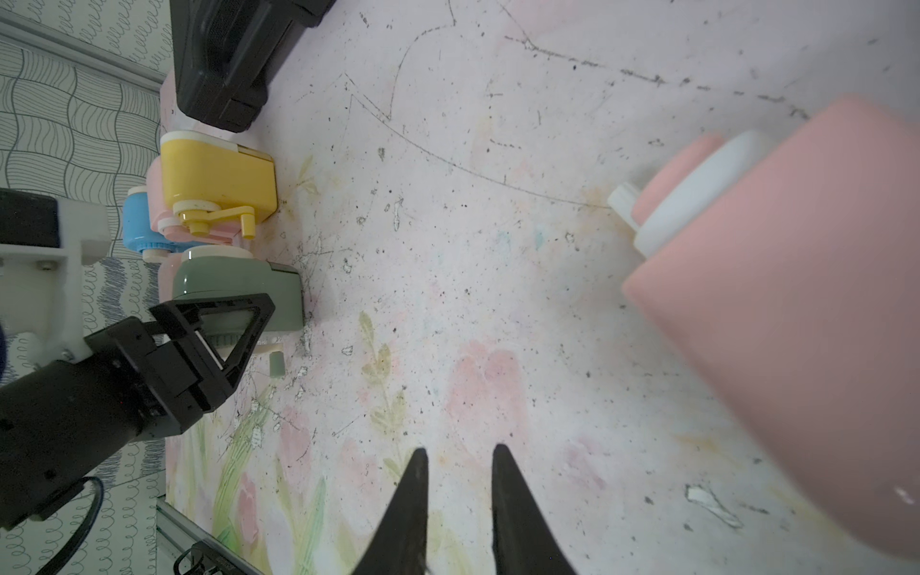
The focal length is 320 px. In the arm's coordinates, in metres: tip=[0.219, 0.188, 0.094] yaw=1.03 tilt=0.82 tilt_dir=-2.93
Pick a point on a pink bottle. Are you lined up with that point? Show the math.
Pink bottle: at (777, 290)
Where the gripper would land if lowered vertically: (555, 405)
Error right in the picture ≈ 0.071 m
Error up in the picture ≈ 0.046 m
Picture right, in the arm's axes = (cos(yaw), sin(yaw)) = (cos(1.03), sin(1.03)) = (0.515, 0.857)
Picture up, in the arm's axes = (-sin(yaw), cos(yaw)) = (-0.857, 0.515)
Move = error right * picture right + error up * picture up = 0.071 * (0.515, 0.857) + 0.046 * (-0.857, 0.515) = (-0.003, 0.085) m
Target = tip + move = (0.219, 0.188) + (-0.003, 0.085) = (0.216, 0.273) m
Distance to move = sqrt((-0.003)^2 + 0.085^2) = 0.085 m
Lined up (within 0.02 m)? 0.085 >= 0.02, so no
